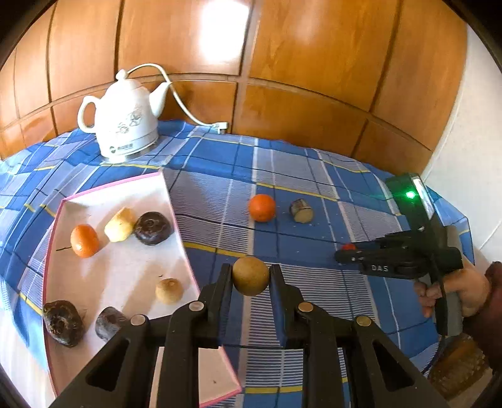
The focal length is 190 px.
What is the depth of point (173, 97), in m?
0.427
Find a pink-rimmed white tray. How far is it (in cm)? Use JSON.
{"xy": [121, 276], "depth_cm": 17.7}
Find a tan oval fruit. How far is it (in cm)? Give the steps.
Position in the image: (250, 272)
Endpoints: (250, 256), (250, 296)
Apparent span = 296 - 256 = 40 px
True span ≈ 2.4 cm
Distance = focal length · true span / apparent span = 190 · 2.4 / 40 = 11.4 cm
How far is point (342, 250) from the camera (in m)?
0.247
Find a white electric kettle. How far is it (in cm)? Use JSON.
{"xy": [128, 112], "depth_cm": 27.9}
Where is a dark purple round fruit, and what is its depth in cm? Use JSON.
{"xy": [152, 227], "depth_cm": 20.5}
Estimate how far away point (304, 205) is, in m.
0.281
